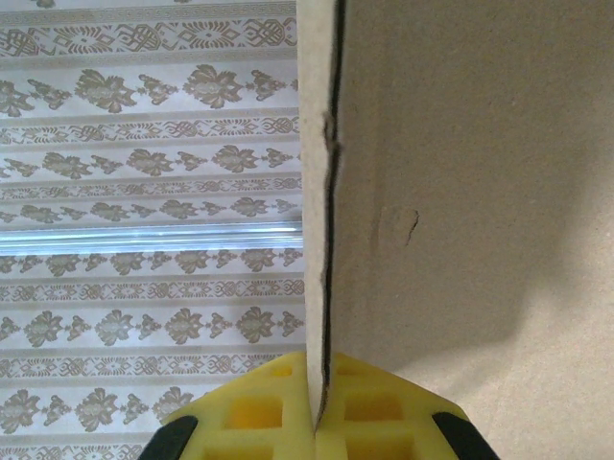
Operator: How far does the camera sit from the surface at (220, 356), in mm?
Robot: 678 millimetres.
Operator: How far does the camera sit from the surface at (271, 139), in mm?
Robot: 549 millimetres.
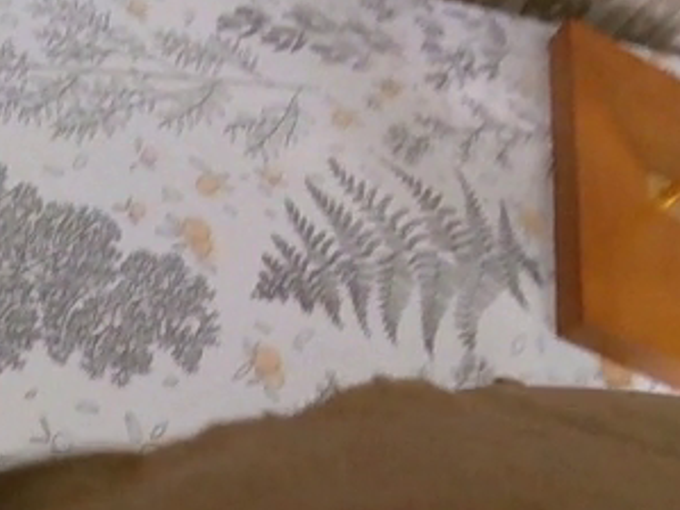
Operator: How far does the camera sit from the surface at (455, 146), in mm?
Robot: 458 millimetres.
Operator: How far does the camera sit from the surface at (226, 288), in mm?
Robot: 345 millimetres.
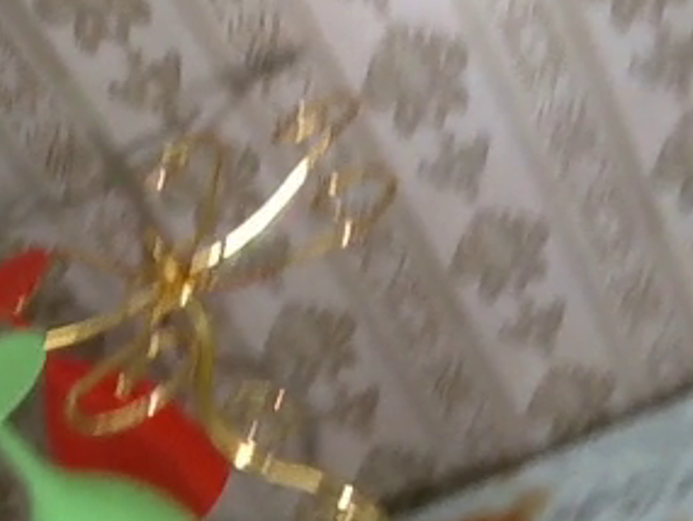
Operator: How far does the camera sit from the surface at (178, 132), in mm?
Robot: 571 millimetres.
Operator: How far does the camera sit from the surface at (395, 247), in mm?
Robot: 620 millimetres.
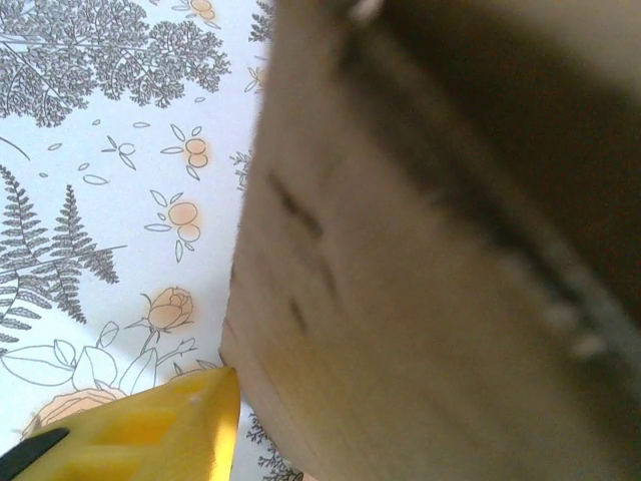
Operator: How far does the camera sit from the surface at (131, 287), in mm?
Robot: 165 millimetres.
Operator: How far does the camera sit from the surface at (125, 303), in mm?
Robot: 162 millimetres.
